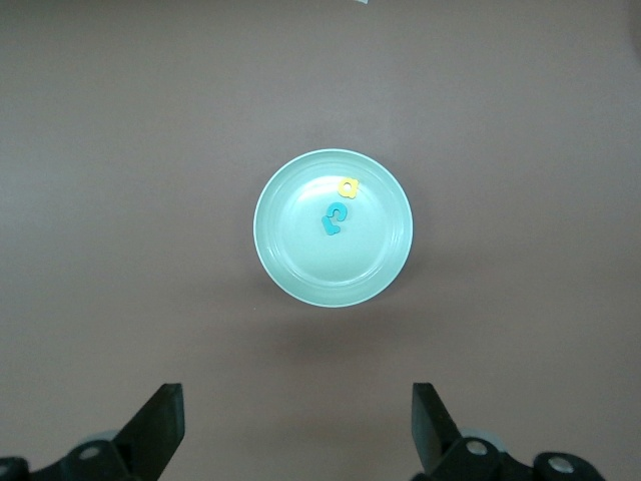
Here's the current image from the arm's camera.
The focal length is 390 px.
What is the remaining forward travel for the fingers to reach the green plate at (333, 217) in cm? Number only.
34.2

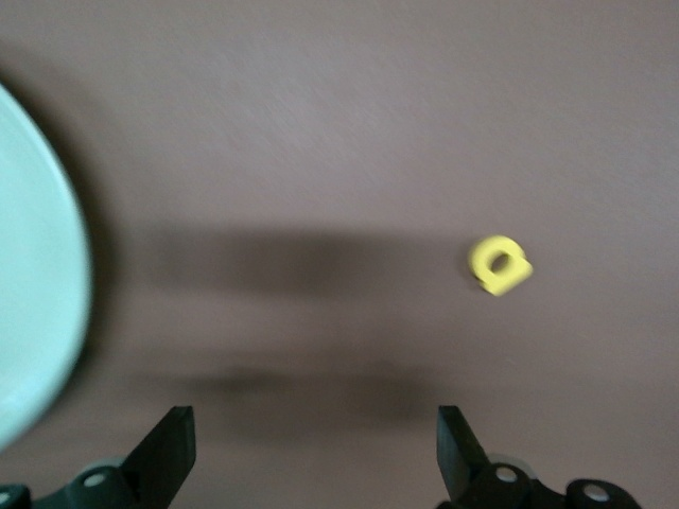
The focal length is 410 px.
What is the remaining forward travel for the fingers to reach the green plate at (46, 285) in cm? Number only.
1.9

